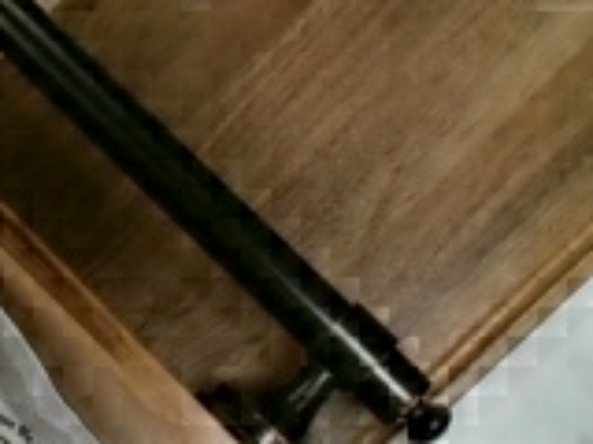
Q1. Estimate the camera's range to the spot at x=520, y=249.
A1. 45.3 cm

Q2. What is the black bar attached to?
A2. A brown wooden panel

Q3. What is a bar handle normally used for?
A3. Pulling something open or closed

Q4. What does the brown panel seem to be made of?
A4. It seems to be made of wood.

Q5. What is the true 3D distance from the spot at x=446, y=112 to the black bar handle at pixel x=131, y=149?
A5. 13.8 cm

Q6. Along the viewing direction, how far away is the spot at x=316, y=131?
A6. 45.6 cm

